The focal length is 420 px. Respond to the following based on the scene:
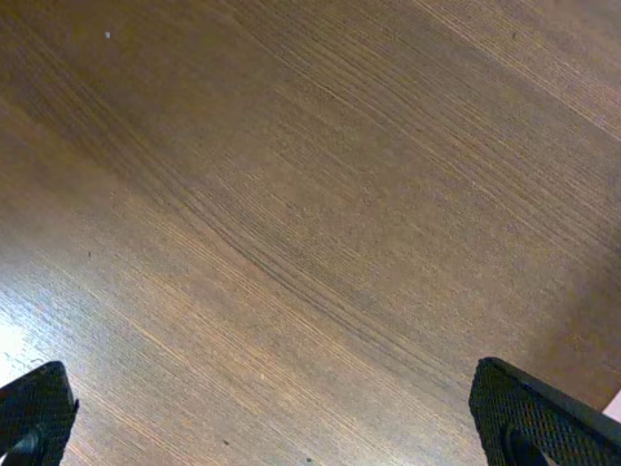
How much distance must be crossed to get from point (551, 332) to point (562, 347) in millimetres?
16

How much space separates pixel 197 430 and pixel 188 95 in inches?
11.86

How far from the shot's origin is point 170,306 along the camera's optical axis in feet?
1.21

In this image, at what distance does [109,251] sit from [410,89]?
0.31m

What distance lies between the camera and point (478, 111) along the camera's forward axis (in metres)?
0.38

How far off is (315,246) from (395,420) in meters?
0.17

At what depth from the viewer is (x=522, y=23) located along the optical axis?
0.38m

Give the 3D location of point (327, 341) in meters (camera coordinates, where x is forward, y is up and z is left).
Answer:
(0.369, -0.094, -0.015)

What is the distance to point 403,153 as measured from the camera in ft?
1.23

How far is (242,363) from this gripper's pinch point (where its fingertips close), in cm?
28.9

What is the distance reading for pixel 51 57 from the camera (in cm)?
37.3

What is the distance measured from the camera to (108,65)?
37.4 cm

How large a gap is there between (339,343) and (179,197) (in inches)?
7.58

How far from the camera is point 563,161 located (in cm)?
37.7

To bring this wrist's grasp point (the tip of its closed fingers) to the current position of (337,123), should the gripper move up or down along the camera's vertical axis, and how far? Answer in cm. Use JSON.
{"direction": "up", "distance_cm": 13.1}

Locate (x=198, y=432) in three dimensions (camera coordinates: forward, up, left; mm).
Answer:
(365, -178, 100)

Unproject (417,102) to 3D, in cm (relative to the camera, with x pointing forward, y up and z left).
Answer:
(37.7, 11.4, -9.3)

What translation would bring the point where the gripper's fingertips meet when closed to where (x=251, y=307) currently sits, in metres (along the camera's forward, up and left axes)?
(0.274, -0.032, 0.044)

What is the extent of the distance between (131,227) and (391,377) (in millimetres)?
266

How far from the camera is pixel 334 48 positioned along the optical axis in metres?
0.38

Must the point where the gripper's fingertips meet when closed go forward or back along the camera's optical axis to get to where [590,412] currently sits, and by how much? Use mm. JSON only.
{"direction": "back", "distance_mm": 23}

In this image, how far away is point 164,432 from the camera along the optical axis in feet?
1.20
